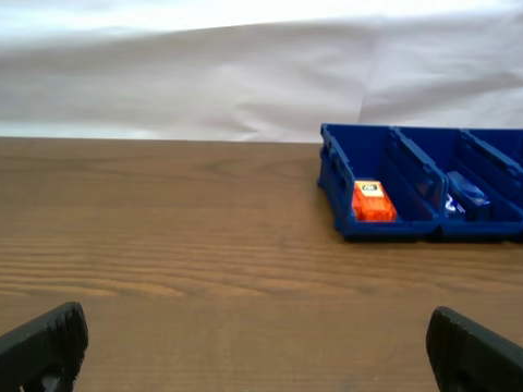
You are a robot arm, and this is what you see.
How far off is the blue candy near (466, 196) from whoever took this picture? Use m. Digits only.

0.412

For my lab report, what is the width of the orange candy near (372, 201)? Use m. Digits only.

0.043

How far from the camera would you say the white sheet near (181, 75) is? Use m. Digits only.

0.565

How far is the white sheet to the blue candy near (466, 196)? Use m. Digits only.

0.440

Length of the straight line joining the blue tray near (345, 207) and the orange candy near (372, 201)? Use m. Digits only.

0.038

